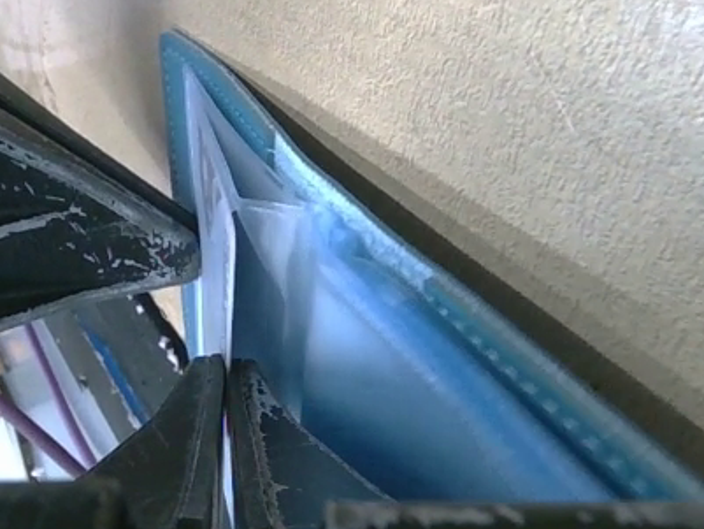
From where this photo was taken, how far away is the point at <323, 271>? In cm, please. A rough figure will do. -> Approx. 13 centimeters.
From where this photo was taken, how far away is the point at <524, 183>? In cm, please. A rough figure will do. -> Approx. 10 centimeters.
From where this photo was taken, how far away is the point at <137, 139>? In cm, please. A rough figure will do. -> Approx. 21 centimeters.
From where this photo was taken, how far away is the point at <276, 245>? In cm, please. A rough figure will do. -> Approx. 13 centimeters.
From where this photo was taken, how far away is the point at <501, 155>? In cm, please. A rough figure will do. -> Approx. 10 centimeters.
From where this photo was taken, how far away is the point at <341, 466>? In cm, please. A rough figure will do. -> Approx. 9 centimeters.
